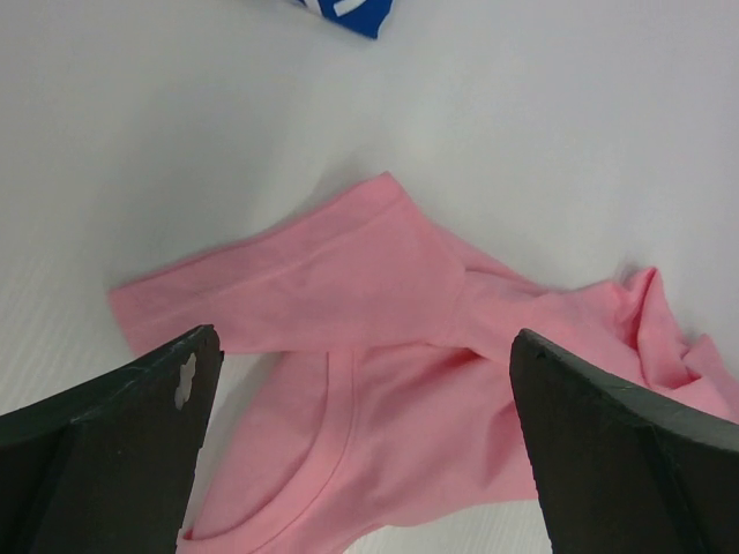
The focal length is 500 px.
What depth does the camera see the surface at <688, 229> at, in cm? Estimated at 39.8 centimeters.
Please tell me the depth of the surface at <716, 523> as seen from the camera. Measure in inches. Close to 2.5 inches.
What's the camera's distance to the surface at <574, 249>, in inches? Maybe 14.1 inches.
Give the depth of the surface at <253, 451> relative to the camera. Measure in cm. I'd estimate 27.2 centimeters.
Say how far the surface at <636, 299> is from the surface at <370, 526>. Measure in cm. ~24.5 centimeters
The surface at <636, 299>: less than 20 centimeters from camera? no
